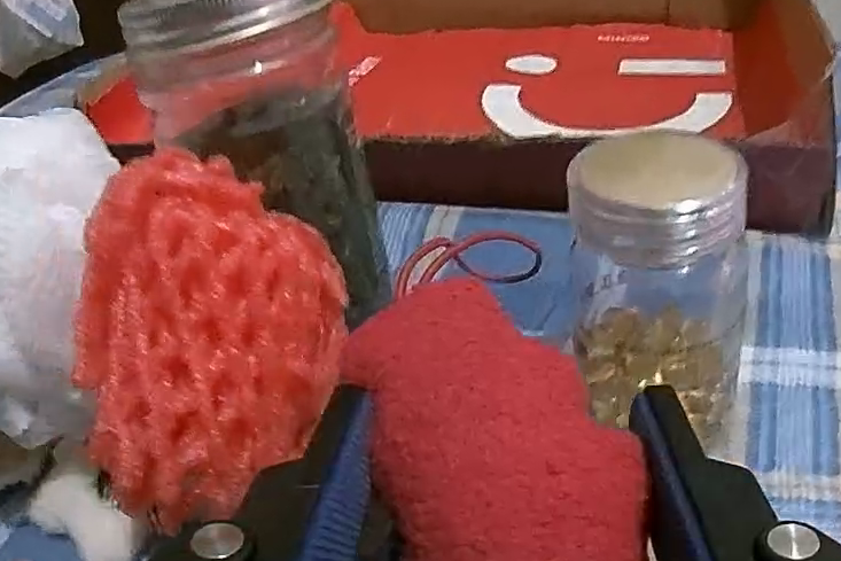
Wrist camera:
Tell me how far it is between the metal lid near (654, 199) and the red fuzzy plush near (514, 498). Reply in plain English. My estimate is 7.0 centimeters.
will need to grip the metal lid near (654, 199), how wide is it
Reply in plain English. 3.8 centimeters, roughly.
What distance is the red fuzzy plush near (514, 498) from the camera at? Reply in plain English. About 9.6 centimeters from the camera.
